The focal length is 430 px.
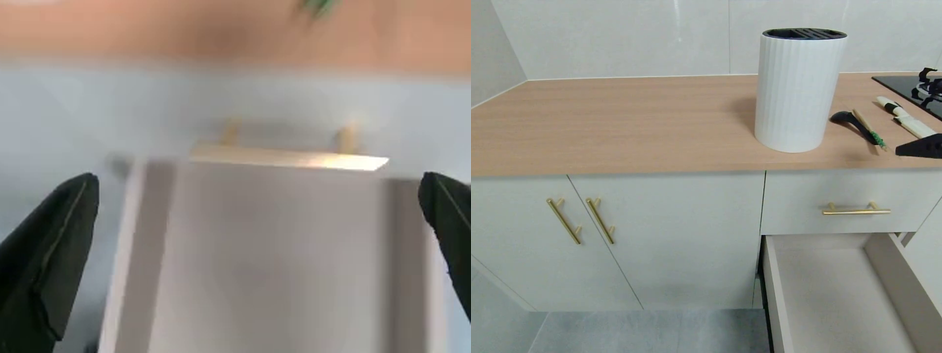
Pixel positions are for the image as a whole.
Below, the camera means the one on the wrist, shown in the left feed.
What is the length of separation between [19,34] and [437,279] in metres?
0.448

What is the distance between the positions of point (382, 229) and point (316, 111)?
0.377 m

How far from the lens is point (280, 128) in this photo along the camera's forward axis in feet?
1.108

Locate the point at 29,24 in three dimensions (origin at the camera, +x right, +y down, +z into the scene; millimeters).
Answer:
(-117, -87, 247)

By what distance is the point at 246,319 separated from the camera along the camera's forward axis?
596mm

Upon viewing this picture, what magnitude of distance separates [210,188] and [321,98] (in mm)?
386

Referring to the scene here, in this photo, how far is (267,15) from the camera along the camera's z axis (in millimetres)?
245

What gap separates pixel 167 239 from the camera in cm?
61.9

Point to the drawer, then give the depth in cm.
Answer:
[270, 315], 59.7 cm

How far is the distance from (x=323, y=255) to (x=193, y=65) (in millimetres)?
443

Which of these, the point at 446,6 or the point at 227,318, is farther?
the point at 227,318

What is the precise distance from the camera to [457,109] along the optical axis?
28.5 centimetres

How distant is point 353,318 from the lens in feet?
1.934

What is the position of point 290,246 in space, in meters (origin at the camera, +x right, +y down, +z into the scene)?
(0.079, 0.102, 0.625)

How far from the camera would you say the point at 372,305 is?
593mm

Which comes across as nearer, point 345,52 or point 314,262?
point 345,52

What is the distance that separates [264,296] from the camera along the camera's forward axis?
0.605 meters
